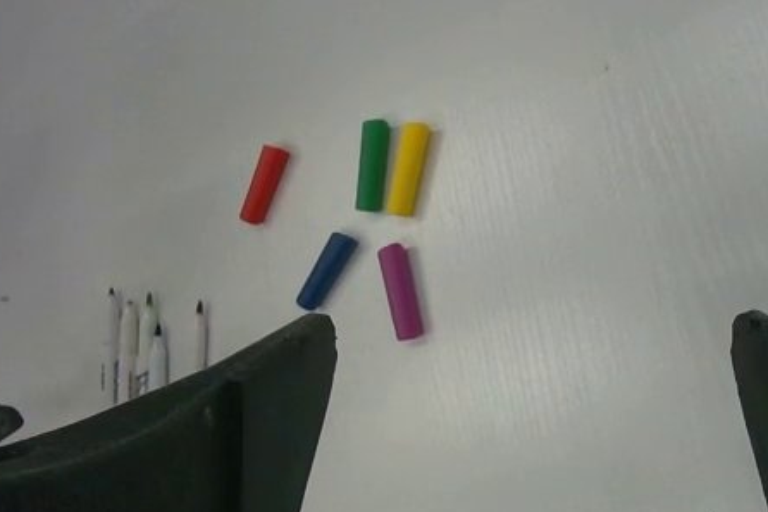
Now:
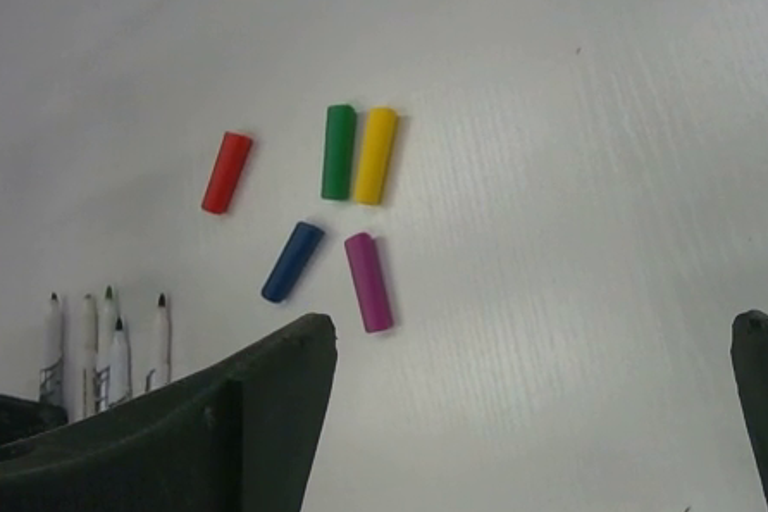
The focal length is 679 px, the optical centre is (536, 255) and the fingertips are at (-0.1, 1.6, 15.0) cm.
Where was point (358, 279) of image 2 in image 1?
[390, 288]
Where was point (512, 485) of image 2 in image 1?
[538, 490]
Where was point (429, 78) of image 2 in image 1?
[460, 94]
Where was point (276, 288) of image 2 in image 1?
[311, 296]
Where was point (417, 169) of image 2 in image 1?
[449, 183]
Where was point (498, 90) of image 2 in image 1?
[528, 106]
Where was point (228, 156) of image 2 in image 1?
[266, 168]
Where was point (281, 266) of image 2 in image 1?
[316, 275]
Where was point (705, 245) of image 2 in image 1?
[729, 257]
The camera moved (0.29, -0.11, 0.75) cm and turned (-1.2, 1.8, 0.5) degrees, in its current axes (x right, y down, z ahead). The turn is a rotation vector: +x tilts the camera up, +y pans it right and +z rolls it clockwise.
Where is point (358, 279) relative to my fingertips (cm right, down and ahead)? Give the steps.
In image 1: (390, 288)
Lens distortion: small, but the shift is too small to rely on once the turn is undone
Estimated depth ≈ 28.7 cm
Right of the camera = (x - centre x) × depth / focal length = (358 - 536) × 28.7 / 679 = -7.5 cm
Down from the camera = (y - centre y) × depth / focal length = (279 - 255) × 28.7 / 679 = 1.0 cm
Offset = (right, down, depth) - fingertips = (-7.5, 1.0, 28.7) - (-0.1, 1.6, 15.0) = (-7.4, -0.6, 13.7) cm
Between the fingers? no
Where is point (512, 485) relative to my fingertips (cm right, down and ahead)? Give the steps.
In image 1: (538, 490)
Lens distortion: small, but the shift is too small to rely on once the turn is undone
Estimated depth ≈ 26.2 cm
Right of the camera = (x - centre x) × depth / focal length = (512 - 536) × 26.2 / 679 = -0.9 cm
Down from the camera = (y - centre y) × depth / focal length = (485 - 255) × 26.2 / 679 = 8.9 cm
Offset = (right, down, depth) - fingertips = (-0.9, 8.9, 26.2) - (-0.1, 1.6, 15.0) = (-0.8, 7.3, 11.2) cm
Between the fingers? no
